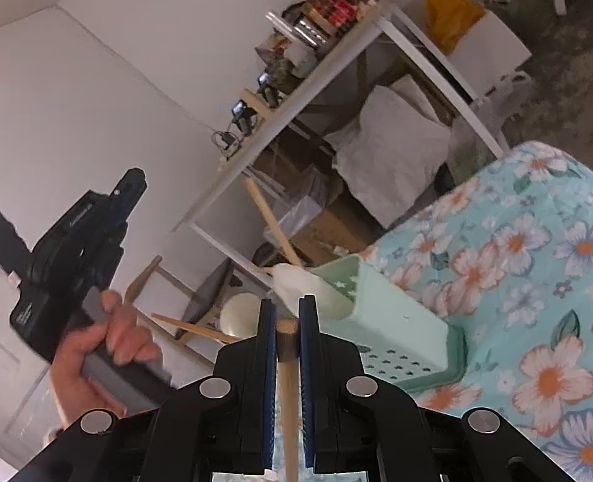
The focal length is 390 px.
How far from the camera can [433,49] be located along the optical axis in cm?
135.7

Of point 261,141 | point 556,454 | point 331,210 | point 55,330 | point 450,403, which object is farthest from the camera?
point 331,210

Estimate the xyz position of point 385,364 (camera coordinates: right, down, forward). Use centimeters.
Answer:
(7.4, 10.3, 30.5)

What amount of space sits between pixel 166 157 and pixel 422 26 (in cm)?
182.2

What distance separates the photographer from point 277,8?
206.1 centimetres

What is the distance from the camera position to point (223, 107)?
8.610ft

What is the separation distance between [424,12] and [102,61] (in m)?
2.350

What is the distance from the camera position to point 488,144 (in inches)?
40.77

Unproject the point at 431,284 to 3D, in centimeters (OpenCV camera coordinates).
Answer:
(14.0, 4.6, 38.5)

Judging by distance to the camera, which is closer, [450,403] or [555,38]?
[450,403]

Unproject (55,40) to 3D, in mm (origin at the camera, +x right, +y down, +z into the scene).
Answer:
(-1893, -1536, 2309)

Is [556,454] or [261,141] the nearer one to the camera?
[556,454]

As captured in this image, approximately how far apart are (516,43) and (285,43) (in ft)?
3.855

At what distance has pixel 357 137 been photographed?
1625 millimetres

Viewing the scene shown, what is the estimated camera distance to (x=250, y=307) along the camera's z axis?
0.408 metres

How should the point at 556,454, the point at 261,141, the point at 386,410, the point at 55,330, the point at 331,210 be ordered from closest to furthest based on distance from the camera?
the point at 386,410, the point at 556,454, the point at 55,330, the point at 261,141, the point at 331,210

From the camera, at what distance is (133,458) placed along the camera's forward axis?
0.064 meters

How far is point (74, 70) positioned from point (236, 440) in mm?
3057

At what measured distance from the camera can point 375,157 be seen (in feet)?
5.329

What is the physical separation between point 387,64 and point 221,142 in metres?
0.993

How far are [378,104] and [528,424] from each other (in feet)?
5.262

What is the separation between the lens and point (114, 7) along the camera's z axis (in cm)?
233.3
